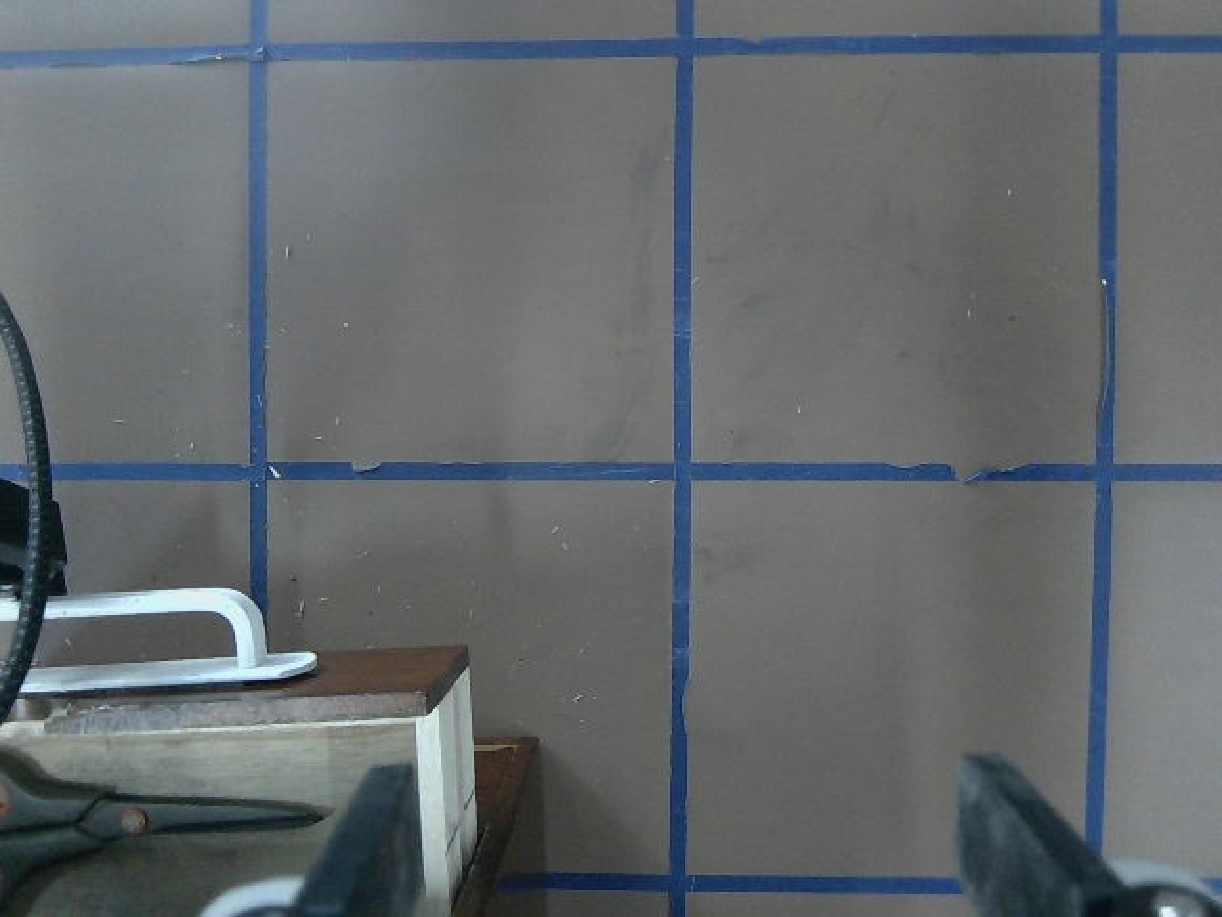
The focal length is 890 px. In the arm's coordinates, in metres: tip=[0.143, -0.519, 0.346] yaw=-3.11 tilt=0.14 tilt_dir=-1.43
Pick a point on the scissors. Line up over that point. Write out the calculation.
Scissors: pixel (52, 820)
Going straight down, the gripper lands at: (652, 581)
Error right in the image ≈ -0.229 m
Error up in the image ≈ -0.066 m
Image right, in the arm's axes = (cos(yaw), sin(yaw)) = (cos(-3.11), sin(-3.11)) = (-1.000, -0.032)
Image up, in the arm's axes = (-sin(yaw), cos(yaw)) = (0.032, -1.000)
Move = error right · image right + error up · image up = -0.229 · (-1.000, -0.032) + (-0.066) · (0.032, -1.000) = (0.227, 0.073) m
Target = tip + move = (0.143, -0.519) + (0.227, 0.073) = (0.370, -0.446) m
Distance to move = √(0.227² + 0.073²) = 0.238 m
Lined up to begin with (within 0.02 m)? 0.238 ≥ 0.02, so no
